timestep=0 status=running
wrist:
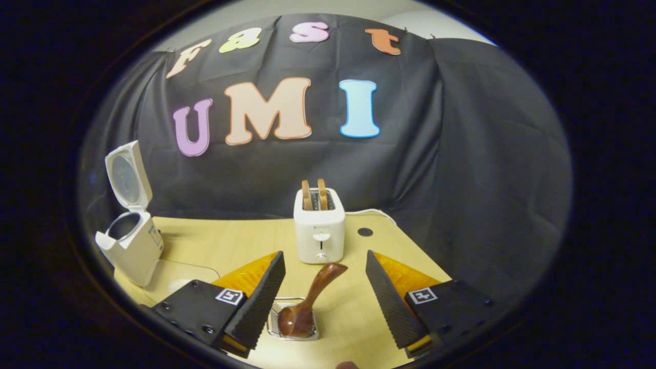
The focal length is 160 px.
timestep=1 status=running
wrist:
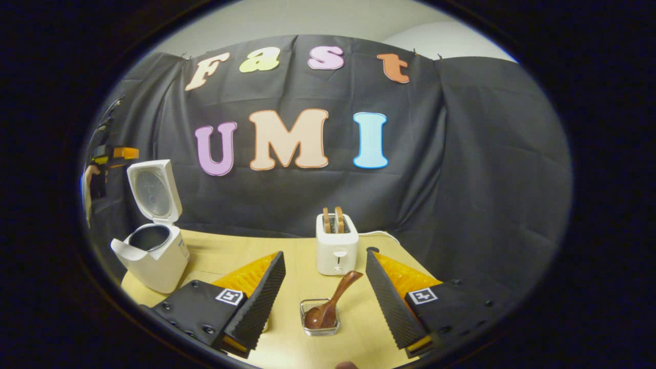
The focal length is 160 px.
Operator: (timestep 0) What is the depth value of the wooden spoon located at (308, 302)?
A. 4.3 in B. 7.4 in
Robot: B
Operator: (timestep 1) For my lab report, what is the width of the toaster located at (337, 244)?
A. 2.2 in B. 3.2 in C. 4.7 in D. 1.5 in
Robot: C
